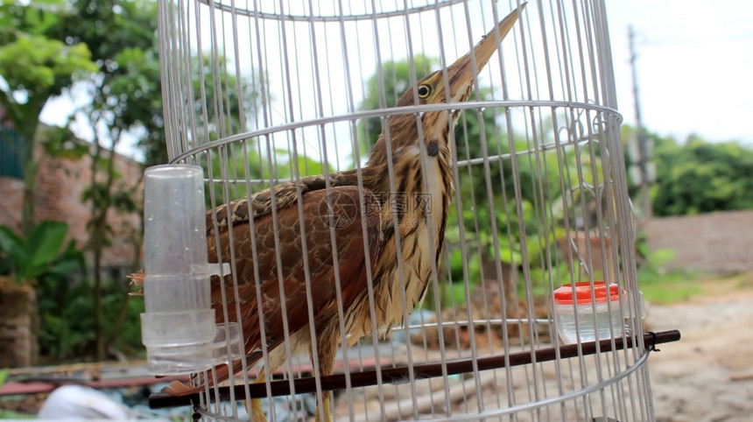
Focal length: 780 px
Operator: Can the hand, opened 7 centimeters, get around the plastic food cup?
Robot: Yes.
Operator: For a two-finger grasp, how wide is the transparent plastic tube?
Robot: The physical width of the transparent plastic tube comes out to 3.3 centimeters.
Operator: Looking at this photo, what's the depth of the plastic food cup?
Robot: The range from the camera to the plastic food cup is 54.3 centimeters.
